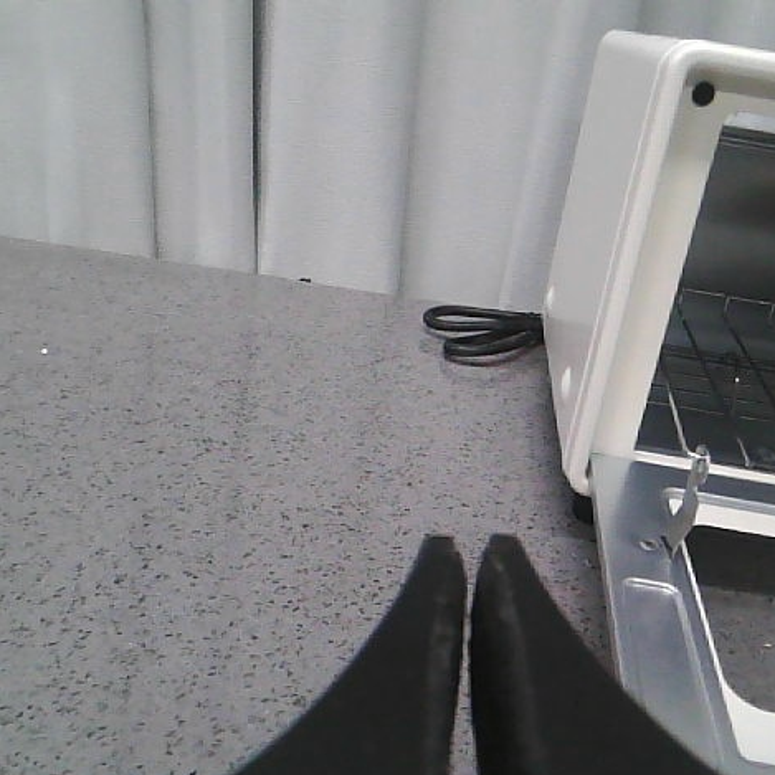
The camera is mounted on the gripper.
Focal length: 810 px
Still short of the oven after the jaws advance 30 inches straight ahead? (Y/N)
N.
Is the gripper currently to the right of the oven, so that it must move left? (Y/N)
N.
